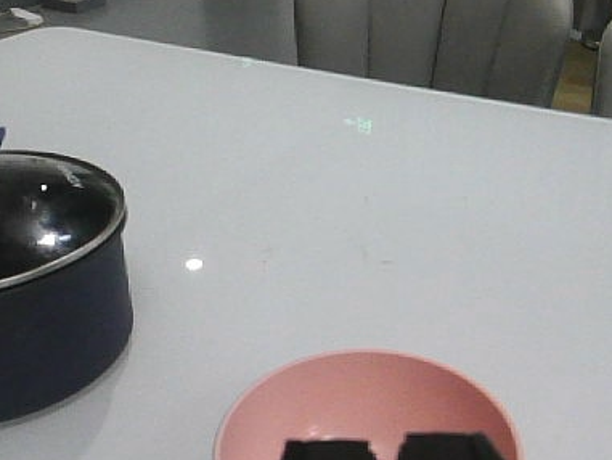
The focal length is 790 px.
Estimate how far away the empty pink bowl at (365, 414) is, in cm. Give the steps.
Real span ≈ 13.6 cm
Opposite edges: (214, 455), (493, 399)
Apparent span = sqrt((493 - 214)^2 + (455 - 399)^2) = 285 px
Depth = focal length * real span / apparent span = 790 * 13.6 / 285 = 37.7 cm
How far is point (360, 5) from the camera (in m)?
1.381
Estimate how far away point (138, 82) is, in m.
0.932
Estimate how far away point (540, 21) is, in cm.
122.6
